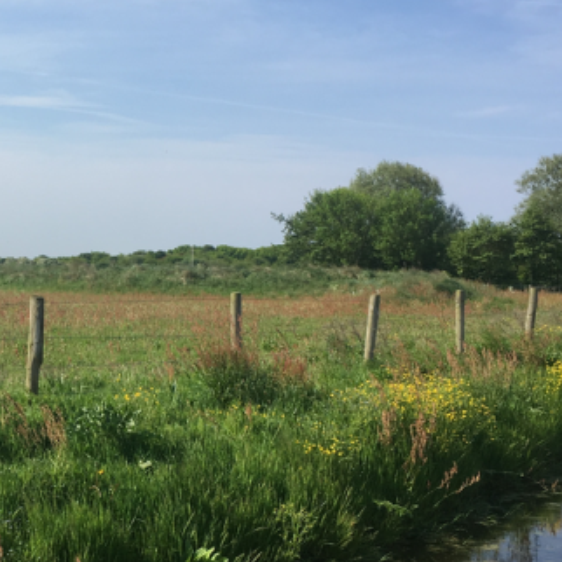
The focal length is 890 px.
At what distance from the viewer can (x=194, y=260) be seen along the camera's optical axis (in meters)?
56.3

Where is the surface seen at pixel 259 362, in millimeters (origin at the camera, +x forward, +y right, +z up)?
(11372, -282, -1046)

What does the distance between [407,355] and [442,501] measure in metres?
5.93

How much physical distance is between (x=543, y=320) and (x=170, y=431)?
20.2m

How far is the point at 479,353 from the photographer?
14399 mm

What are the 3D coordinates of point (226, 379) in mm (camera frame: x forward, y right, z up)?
(10594, -661, -1186)

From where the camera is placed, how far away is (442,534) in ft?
26.9

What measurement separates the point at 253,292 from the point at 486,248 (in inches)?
1166

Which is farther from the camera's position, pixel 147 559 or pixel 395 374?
pixel 395 374

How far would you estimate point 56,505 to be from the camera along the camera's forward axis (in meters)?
6.27

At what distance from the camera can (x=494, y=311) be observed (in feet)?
113

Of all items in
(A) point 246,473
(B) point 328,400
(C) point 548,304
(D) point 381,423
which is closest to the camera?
(A) point 246,473

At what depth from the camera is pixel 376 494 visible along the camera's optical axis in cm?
789

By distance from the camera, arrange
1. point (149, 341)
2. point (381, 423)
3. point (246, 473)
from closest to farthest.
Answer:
point (246, 473) → point (381, 423) → point (149, 341)

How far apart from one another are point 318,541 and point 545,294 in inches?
1865

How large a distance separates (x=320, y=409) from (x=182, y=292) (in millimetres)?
33358

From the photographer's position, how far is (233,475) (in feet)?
23.5

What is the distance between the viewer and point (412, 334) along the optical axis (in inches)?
842

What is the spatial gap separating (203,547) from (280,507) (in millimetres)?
904

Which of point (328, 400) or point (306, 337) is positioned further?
point (306, 337)

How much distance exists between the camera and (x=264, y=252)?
7799 cm

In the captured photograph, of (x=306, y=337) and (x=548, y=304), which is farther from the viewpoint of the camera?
(x=548, y=304)

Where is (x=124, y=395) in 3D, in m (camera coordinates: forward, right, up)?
(10.31, -1.84, -1.35)
